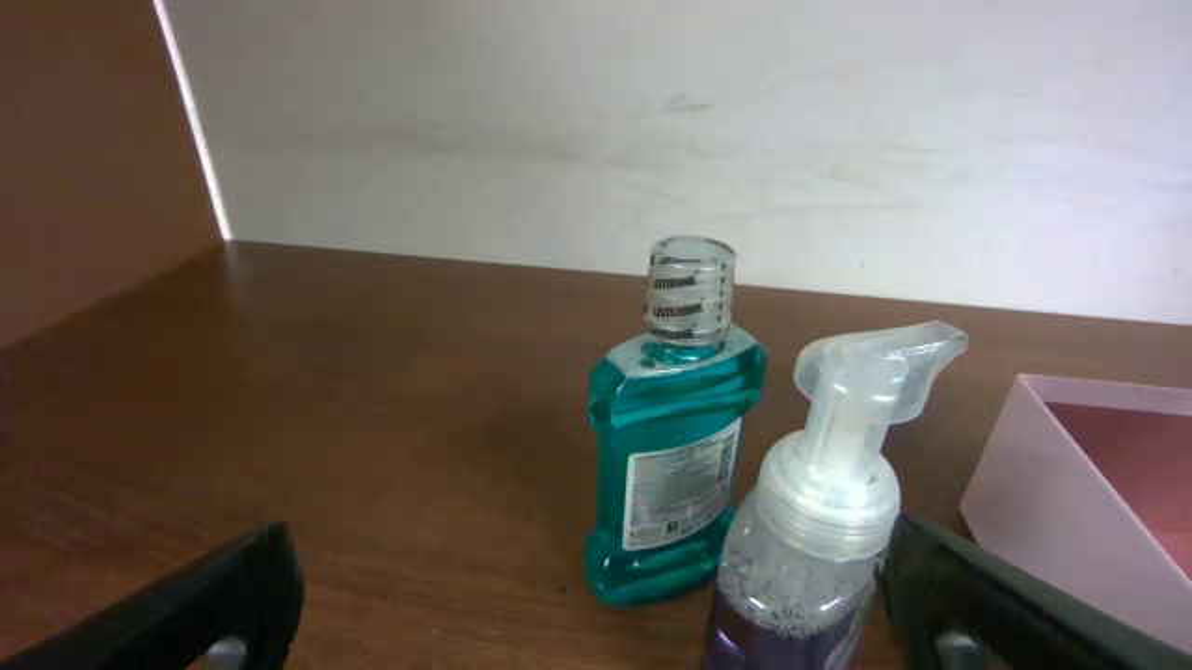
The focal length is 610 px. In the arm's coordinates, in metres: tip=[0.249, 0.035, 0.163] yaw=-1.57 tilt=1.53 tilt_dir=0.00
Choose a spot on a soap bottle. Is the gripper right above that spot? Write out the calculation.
Soap bottle: pixel (809, 536)
Where the gripper would land: below the picture
Offset right in the picture ~ 0.063 m
Offset up in the picture ~ 0.058 m
Picture right, in the arm's axes = (cos(yaw), sin(yaw)) = (cos(-1.57), sin(-1.57)) = (0.001, -1.000)
Picture up, in the arm's axes = (-sin(yaw), cos(yaw)) = (1.000, 0.001)
Move = offset right * picture right + offset up * picture up = 0.063 * (0.001, -1.000) + 0.058 * (1.000, 0.001) = (0.058, -0.063) m
Target = tip + move = (0.249, 0.035) + (0.058, -0.063) = (0.307, -0.028) m
Length of the move = sqrt(0.058**2 + (-0.063)**2) = 0.086 m
Lined up (within 0.02 m)? 0.086 >= 0.02, so no
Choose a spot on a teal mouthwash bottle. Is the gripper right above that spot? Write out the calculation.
Teal mouthwash bottle: pixel (677, 380)
Where the gripper would land: below the picture
Offset right in the picture ~ 0.030 m
Offset up in the picture ~ 0.123 m
Picture right, in the arm's axes = (cos(yaw), sin(yaw)) = (cos(-1.57), sin(-1.57)) = (0.001, -1.000)
Picture up, in the arm's axes = (-sin(yaw), cos(yaw)) = (1.000, 0.001)
Move = offset right * picture right + offset up * picture up = 0.030 * (0.001, -1.000) + 0.123 * (1.000, 0.001) = (0.123, -0.030) m
Target = tip + move = (0.249, 0.035) + (0.123, -0.030) = (0.372, 0.005) m
Length of the move = sqrt(0.123**2 + (-0.030)**2) = 0.127 m
Lined up (within 0.02 m)? 0.127 >= 0.02, so no
